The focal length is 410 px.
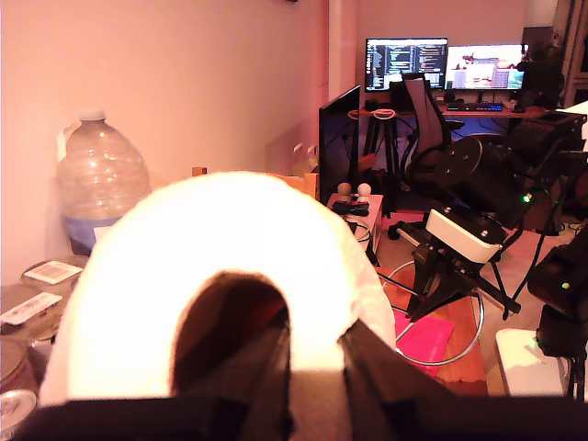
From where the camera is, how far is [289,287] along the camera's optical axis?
0.107 metres

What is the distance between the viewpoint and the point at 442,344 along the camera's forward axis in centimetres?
65.3

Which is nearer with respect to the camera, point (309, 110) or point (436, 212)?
point (436, 212)

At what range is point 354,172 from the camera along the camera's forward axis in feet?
9.562

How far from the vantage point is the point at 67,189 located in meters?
0.714

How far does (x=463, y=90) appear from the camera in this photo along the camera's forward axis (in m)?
3.528

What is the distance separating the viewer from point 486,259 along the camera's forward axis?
16.69 inches

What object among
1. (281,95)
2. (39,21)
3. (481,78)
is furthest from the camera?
(481,78)

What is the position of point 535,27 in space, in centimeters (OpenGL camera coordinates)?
(187.0, 158.0, -331.4)

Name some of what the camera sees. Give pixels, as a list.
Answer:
- paper towel roll (220, 277)

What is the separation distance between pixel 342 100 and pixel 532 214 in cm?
175.4

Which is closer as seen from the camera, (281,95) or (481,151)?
(481,151)

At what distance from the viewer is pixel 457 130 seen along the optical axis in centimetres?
344.6

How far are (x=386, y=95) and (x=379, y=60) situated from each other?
27.6 cm

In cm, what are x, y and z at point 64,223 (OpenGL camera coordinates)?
(-42.9, 0.3, -76.1)

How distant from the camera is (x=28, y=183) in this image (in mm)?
690

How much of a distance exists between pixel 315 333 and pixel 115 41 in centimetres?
92.2

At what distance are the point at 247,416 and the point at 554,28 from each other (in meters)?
4.147
